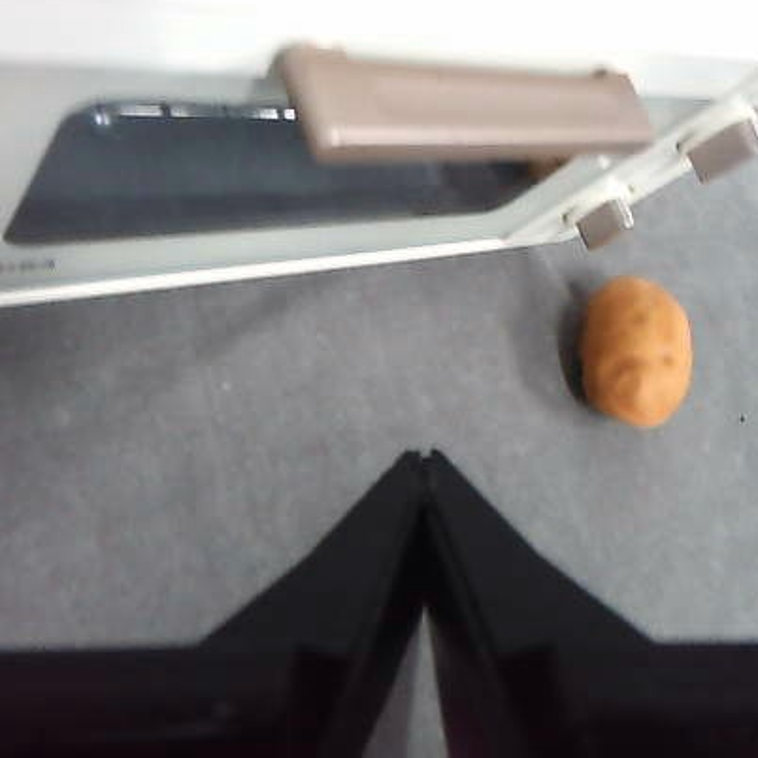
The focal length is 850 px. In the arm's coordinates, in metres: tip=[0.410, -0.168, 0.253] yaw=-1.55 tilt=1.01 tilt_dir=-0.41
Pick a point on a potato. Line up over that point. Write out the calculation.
Potato: at (638, 347)
Going straight down, the gripper lands at: (46, 683)
Error right in the picture ≈ 0.259 m
Error up in the picture ≈ 0.177 m
Picture right, in the arm's axes = (cos(yaw), sin(yaw)) = (cos(-1.55), sin(-1.55)) = (0.021, -1.000)
Picture up, in the arm's axes = (-sin(yaw), cos(yaw)) = (1.000, 0.021)
Move = error right × picture right + error up × picture up = 0.259 × (0.021, -1.000) + 0.177 × (1.000, 0.021) = (0.182, -0.255) m
New position = tip + move = (0.410, -0.168) + (0.182, -0.255) = (0.592, -0.423) m
Distance to move = √(0.182² + (-0.255)²) = 0.313 m
Lined up before the move (within 0.02 m)? 0.313 ≥ 0.02, so no
